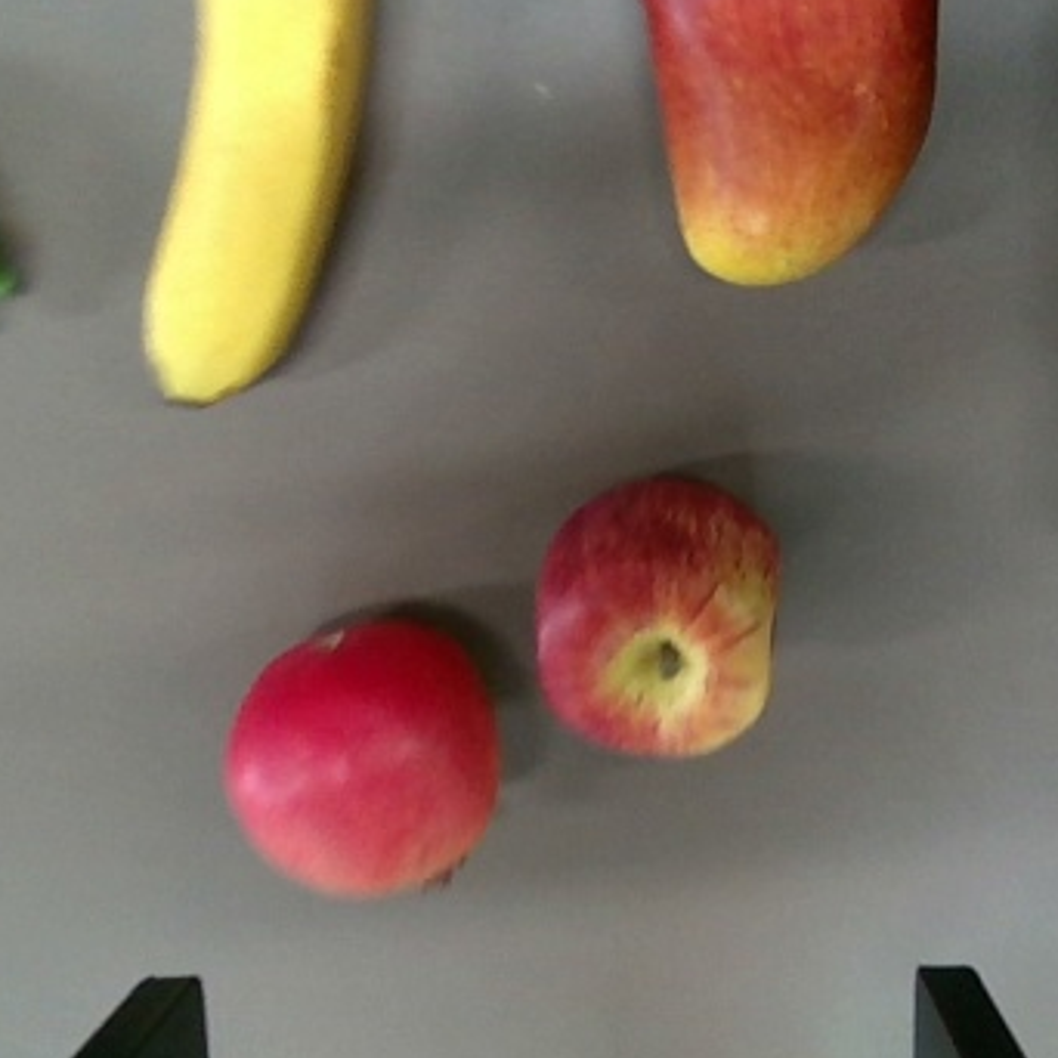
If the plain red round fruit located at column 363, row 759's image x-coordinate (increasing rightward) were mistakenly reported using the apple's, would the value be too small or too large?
too large
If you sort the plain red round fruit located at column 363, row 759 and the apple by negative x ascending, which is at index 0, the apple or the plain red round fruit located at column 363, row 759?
the apple
